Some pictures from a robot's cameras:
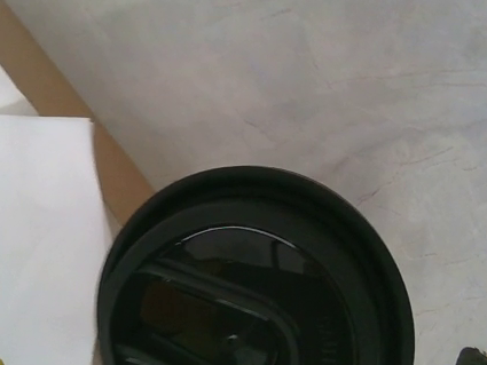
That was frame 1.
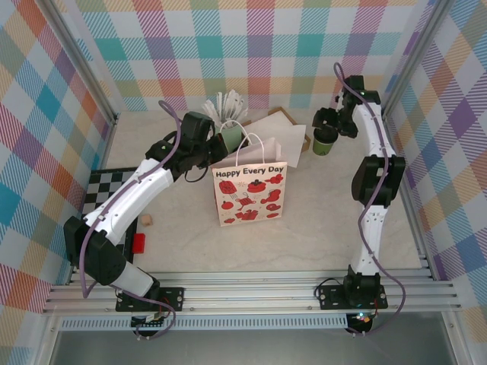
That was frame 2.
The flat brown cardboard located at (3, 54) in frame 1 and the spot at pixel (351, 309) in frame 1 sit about 20.1 centimetres from each other.
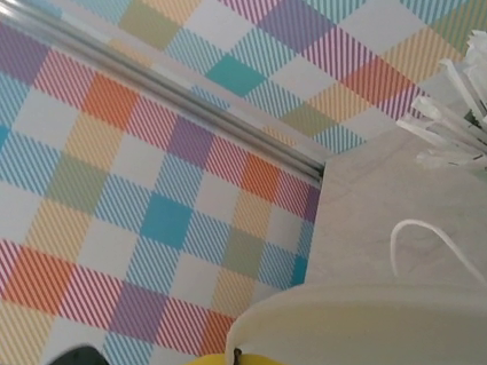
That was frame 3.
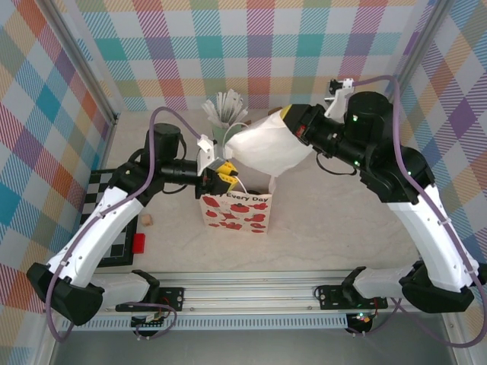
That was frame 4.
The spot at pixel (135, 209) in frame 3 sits 80.6 centimetres from the camera.
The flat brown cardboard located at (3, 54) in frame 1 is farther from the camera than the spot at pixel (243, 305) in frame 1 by 10.7 centimetres.
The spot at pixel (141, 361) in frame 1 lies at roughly 11.4 centimetres from the camera.
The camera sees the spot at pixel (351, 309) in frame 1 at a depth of 10.4 centimetres.
